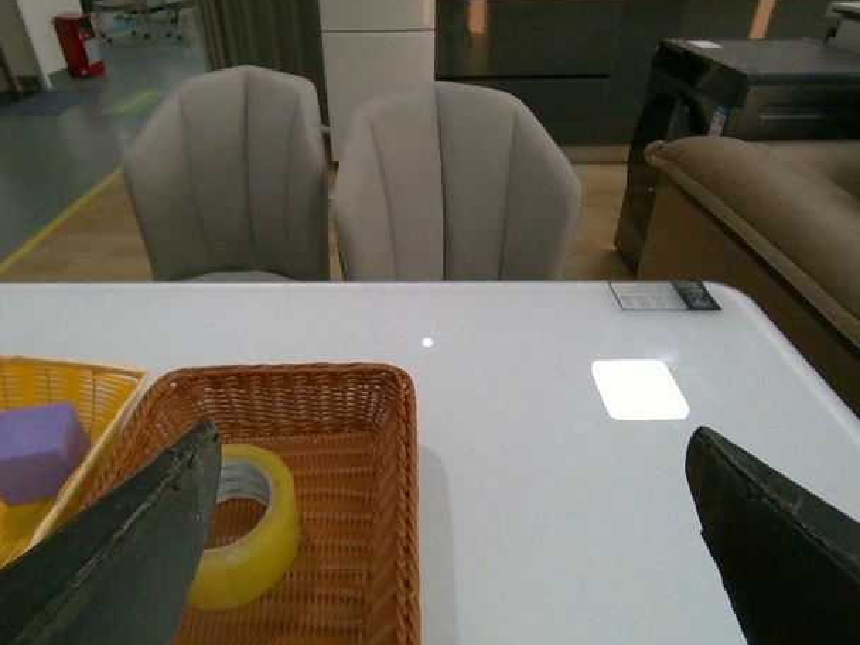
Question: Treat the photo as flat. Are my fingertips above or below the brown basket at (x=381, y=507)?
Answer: Above.

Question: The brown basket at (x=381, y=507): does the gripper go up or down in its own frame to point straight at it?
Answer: Down.

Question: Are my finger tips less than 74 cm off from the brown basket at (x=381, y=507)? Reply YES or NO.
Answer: YES.

